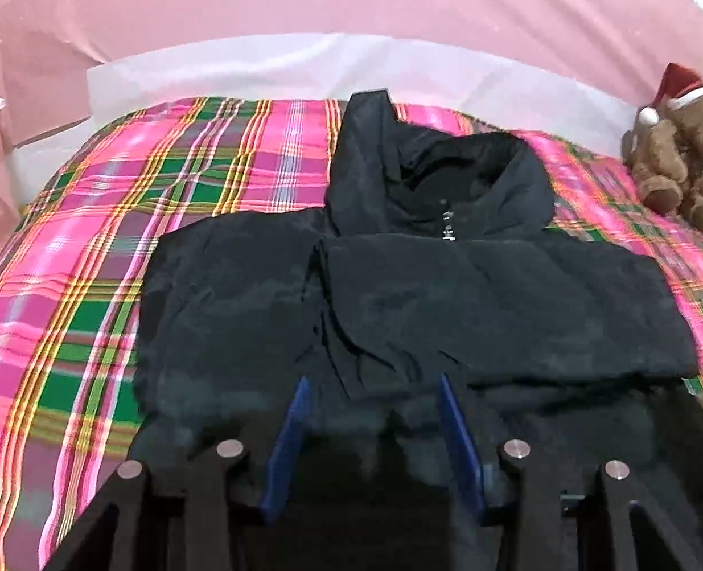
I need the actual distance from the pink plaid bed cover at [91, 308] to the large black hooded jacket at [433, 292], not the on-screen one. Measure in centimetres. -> ~28.7 centimetres
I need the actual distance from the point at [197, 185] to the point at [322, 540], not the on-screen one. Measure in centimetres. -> ~40.5 centimetres
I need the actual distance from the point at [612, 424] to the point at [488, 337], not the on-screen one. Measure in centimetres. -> ~12.1 centimetres
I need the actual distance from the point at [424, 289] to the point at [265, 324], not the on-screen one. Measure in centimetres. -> ~10.3 centimetres
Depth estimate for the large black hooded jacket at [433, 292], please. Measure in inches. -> ~8.6 inches
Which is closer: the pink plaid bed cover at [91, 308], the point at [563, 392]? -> The point at [563, 392]
